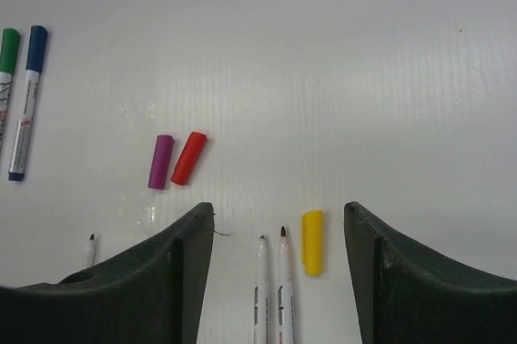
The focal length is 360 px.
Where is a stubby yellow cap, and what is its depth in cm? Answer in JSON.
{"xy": [311, 242], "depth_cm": 23.0}
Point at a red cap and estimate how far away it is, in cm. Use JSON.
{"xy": [188, 156], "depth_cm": 26.2}
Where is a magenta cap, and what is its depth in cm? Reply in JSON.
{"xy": [161, 161], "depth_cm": 26.8}
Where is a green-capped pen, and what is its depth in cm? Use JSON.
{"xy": [0, 99], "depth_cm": 32.3}
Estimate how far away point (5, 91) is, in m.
0.33
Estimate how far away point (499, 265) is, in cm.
20.5
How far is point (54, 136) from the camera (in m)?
0.31
